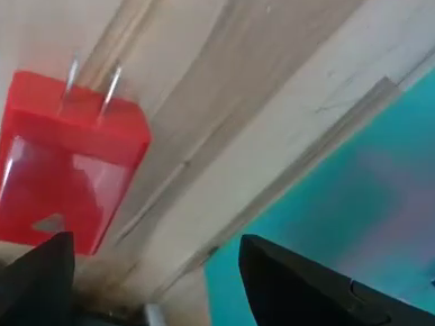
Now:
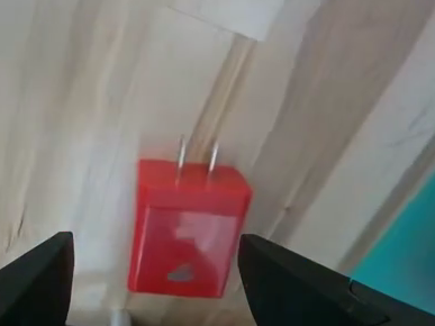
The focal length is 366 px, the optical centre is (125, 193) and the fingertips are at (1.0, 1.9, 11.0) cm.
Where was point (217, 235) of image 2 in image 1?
[101, 184]
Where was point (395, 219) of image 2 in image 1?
[287, 190]
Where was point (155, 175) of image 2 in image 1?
[33, 94]
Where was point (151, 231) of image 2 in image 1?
[17, 167]
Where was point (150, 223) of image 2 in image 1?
[17, 156]
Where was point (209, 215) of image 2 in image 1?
[95, 159]
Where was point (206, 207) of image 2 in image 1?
[93, 148]
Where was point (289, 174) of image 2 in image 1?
[197, 125]
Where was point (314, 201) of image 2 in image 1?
[216, 159]
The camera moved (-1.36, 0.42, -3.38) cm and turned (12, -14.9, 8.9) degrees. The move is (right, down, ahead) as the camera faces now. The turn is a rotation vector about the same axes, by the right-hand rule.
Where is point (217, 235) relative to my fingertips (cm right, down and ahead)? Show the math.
Same point in image 1: (101, 184)
Lens distortion: small
Without the rotation = (101, 184) rotated by (-12, 14.9, -8.9) degrees = (203, 258)
Parallax in y = 258 − 235 = 23 px
Pixels from centre = 258 − 193 = 65 px
Depth = (focal length × move down − pixels from centre × move ahead) / parallax = (366 × 0.42 − 65 × (-3.38)) / 23 = (153.72 − (-219.7)) / 23 = 373.42 / 23 = 16.2 cm
Right of the camera = (x − centre x) × depth / focal length = (217 − 125) × 16.2 / 366 = 4.1 cm
Down from the camera = (y − centre y) × depth / focal length = (235 − 193) × 16.2 / 366 = 1.9 cm
From the fingertips = (right, down, depth) − fingertips = (4.1, 1.9, 16.2) − (1.0, 1.9, 11.0) = (3.1, 0.0, 5.2) cm
Would closing now pinch that exact spot? no
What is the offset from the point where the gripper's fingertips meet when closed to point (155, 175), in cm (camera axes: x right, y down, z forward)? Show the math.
Same point in image 1: (33, 94)
Lens distortion: small
Without the rotation = (33, 94) rotated by (-12, 14.9, -8.9) degrees = (124, 182)
Parallax in x = 124 − 155 = -31 px
Pixels from centre = 124 − 125 = -1 px
Depth = (focal length × move right − pixels from centre × move ahead) / parallax = (366 × (-1.36) − (-1) × (-3.38)) / (-31) = (-497.76 − 3.38) / (-31) = -501.14 / (-31) = 16.2 cm
Right of the camera = (x − centre x) × depth / focal length = (155 − 125) × 16.2 / 366 = 1.3 cm
Down from the camera = (y − centre y) × depth / focal length = (175 − 193) × 16.2 / 366 = -0.8 cm
From the fingertips = (right, down, depth) − fingertips = (1.3, -0.8, 16.2) − (1.0, 1.9, 11.0) = (0.3, -2.7, 5.2) cm
Would closing now pinch that exact spot? no
